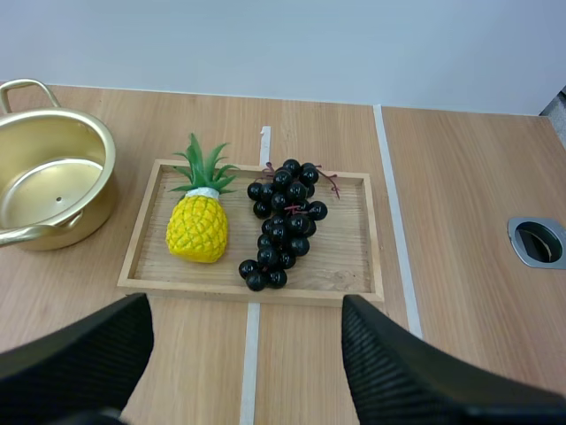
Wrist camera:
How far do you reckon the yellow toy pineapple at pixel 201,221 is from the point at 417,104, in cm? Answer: Straight line: 38.3 centimeters.
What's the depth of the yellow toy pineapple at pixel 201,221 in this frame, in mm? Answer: Somewhere near 324 millimeters.
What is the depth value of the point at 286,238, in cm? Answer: Estimated at 33.3 centimeters.
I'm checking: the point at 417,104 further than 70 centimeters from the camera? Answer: no
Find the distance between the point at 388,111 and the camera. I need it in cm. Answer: 51.5 centimeters, roughly.
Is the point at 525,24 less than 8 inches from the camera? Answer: no
